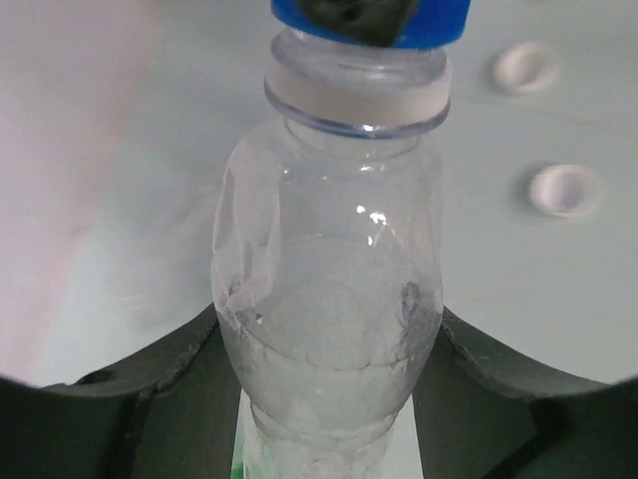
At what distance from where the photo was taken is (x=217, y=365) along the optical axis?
0.311 ft

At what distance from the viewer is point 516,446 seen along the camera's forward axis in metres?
0.055

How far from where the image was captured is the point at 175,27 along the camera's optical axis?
544 millimetres

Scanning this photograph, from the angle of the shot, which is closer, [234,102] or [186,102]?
[234,102]

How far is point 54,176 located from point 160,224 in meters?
0.198

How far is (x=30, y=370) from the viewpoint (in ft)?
2.084

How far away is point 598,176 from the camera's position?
0.251 meters

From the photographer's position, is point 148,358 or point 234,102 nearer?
point 148,358

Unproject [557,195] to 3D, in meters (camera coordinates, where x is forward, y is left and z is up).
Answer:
(0.260, -0.149, 0.028)

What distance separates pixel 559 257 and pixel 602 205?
0.039 meters

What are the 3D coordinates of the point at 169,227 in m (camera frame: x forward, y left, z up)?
(0.487, 0.166, 0.014)

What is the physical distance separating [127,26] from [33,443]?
63.6cm

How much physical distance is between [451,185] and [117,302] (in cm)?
42.2

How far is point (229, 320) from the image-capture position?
106 mm

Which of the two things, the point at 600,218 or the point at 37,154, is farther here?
the point at 37,154

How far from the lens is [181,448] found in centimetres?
7.4

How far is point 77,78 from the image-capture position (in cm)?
54.9

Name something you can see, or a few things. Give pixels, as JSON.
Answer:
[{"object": "clear bottle", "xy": [331, 289]}, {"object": "blue cap", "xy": [441, 24]}]
